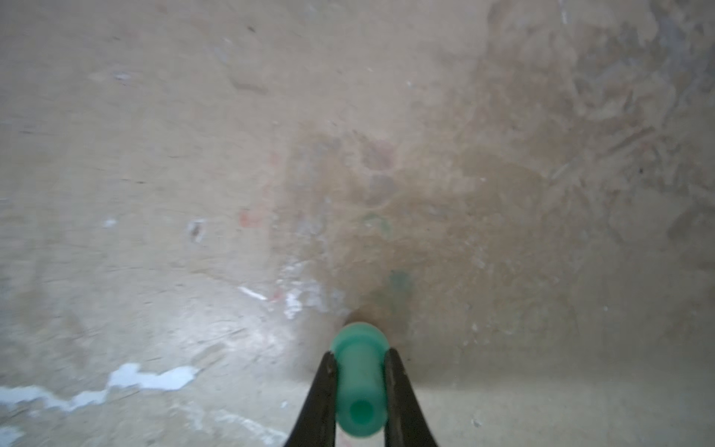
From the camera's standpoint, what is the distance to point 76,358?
0.116 meters

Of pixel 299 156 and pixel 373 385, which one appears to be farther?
pixel 299 156

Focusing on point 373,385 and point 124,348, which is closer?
point 373,385

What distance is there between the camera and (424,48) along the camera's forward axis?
111mm

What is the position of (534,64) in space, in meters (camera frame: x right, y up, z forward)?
(0.080, 0.066, 0.112)

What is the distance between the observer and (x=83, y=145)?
0.111 m

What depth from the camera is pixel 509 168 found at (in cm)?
11.4

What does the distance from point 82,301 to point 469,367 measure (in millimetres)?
180

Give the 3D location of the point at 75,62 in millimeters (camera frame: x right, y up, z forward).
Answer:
(-123, 65, 109)

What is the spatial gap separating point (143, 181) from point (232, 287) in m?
0.059

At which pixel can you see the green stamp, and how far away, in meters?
(360, 395), 0.078 meters

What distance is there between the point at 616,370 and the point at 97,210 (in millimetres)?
250

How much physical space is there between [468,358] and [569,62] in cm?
13.3

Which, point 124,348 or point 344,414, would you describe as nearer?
point 344,414

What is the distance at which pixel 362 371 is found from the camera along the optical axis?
3.29 inches

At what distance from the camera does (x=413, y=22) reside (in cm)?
11.0

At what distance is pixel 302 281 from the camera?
0.115m

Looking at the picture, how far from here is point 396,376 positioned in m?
0.080
